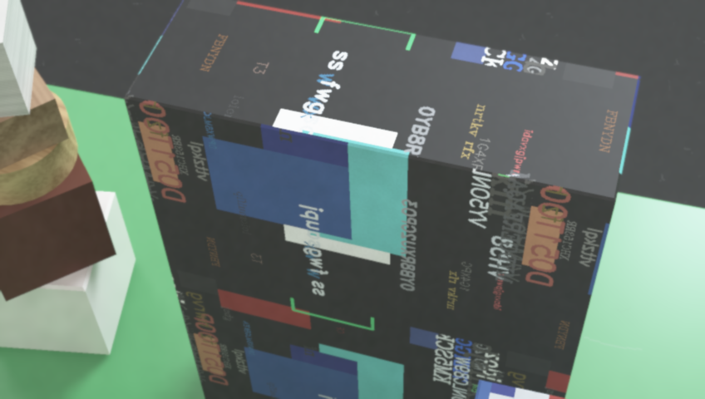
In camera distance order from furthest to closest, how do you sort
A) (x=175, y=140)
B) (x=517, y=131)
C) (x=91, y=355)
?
(x=91, y=355) > (x=175, y=140) > (x=517, y=131)

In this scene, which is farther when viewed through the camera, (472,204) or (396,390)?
(396,390)

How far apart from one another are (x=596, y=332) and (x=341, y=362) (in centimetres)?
16.2

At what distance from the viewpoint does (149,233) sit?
23.96 inches

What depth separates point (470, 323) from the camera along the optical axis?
16.23 inches

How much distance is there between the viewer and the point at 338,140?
35.4 cm

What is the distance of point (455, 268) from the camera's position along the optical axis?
38.8cm

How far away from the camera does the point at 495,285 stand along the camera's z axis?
388 mm

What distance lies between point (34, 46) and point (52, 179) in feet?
0.190

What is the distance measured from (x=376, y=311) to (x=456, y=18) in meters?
1.254

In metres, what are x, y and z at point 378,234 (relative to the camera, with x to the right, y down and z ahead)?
(0.009, 0.013, 0.386)

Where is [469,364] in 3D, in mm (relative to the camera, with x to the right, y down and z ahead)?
(47, 66, 435)

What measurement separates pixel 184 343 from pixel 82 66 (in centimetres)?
110.2

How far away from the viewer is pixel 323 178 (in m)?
0.371

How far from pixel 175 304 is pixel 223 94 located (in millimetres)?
234

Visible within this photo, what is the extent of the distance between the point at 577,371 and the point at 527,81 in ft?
0.737

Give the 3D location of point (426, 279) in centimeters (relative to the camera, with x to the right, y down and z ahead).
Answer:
(2.7, 2.9, 39.9)

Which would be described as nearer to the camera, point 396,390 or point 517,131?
point 517,131

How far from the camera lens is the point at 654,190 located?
1412 mm

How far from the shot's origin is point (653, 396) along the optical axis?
0.537m

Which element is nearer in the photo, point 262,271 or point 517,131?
point 517,131

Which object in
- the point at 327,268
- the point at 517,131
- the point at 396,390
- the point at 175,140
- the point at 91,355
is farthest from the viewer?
the point at 91,355

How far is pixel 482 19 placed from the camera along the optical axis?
1627mm
